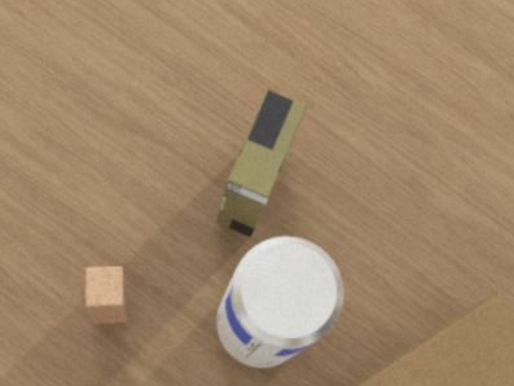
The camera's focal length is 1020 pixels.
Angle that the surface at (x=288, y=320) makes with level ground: 0°
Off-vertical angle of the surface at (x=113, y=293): 90°
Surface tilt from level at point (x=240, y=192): 89°
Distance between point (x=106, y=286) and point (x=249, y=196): 9 cm
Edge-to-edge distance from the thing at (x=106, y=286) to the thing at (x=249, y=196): 7 cm
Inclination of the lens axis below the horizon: 75°
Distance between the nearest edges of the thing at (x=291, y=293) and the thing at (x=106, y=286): 5 cm
